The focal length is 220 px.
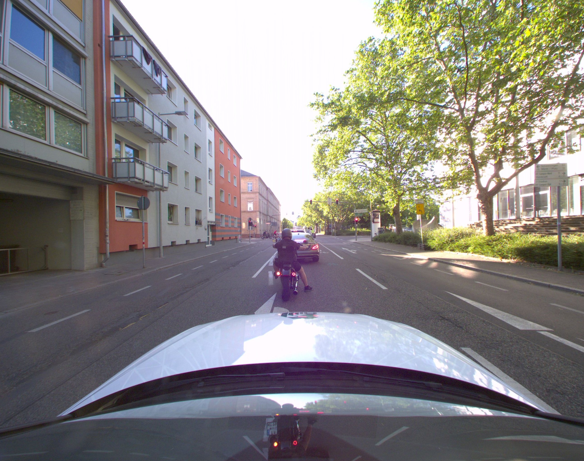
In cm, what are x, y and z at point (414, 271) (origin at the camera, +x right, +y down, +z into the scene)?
(432, 154, 799)

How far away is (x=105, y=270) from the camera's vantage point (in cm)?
912

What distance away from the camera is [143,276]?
8.23m

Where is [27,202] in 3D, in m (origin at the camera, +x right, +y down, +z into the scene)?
(-11.16, -1.09, 9.09)

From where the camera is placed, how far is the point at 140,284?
6.89 meters

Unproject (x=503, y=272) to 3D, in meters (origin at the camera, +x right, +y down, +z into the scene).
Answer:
(6.99, 1.44, 7.37)

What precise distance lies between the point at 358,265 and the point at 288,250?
17.3 ft

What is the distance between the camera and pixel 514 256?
905cm

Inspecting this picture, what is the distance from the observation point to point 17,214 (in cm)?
910

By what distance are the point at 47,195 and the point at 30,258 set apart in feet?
10.7

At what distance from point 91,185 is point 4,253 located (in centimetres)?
396

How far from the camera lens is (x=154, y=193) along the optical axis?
12.9m

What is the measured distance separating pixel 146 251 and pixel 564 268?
713 inches

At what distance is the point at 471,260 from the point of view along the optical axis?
32.4ft

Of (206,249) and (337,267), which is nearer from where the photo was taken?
(337,267)

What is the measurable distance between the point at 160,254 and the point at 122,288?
284 inches

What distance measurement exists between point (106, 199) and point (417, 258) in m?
15.1

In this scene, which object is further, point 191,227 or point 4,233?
point 191,227

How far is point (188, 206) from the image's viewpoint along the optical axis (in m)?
16.9

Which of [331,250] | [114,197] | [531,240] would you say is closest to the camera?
[531,240]

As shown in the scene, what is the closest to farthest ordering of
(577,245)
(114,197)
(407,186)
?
1. (577,245)
2. (114,197)
3. (407,186)

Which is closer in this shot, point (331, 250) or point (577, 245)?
point (577, 245)

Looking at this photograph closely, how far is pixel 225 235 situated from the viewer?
24.9m
